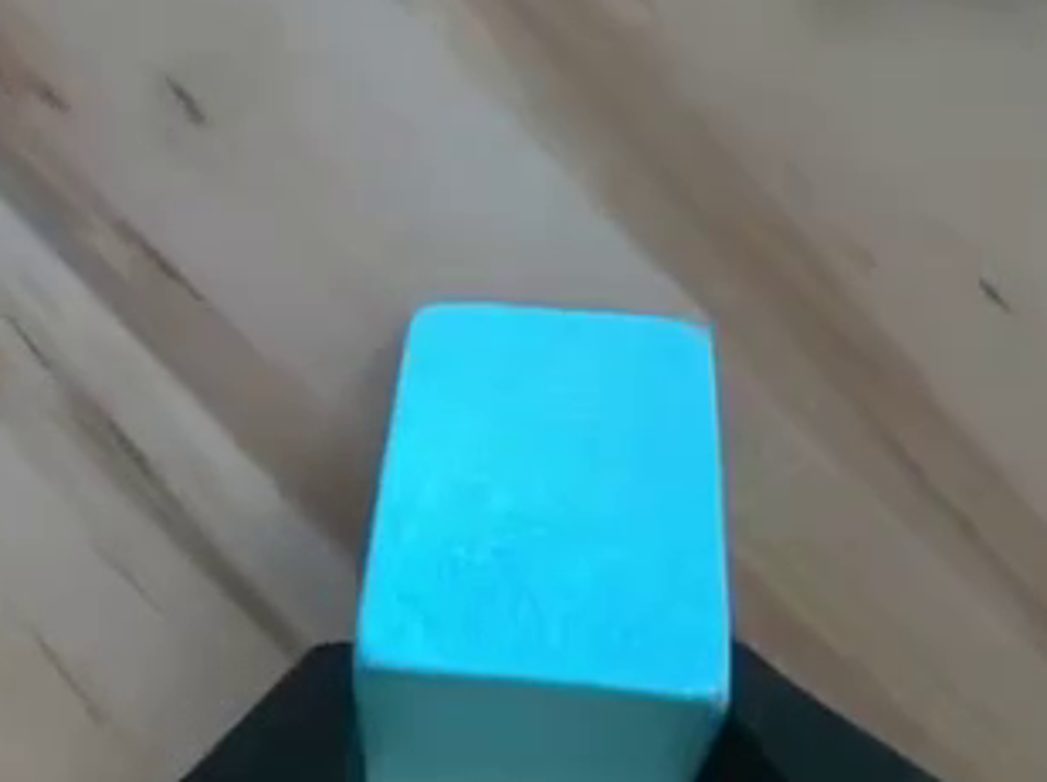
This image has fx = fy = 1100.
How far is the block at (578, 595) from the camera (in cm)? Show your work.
True size ≈ 3.0 cm
Edges: (363, 581), (725, 606)
Size in the image = √((725 − 363)² + (606 − 581)²) = 363 px
Depth = focal length × true size / size in the image = 1100 × 3.0 / 363 = 9.1 cm
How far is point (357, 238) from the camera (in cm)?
11.4
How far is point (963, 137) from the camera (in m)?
0.102
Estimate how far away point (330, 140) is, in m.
0.113
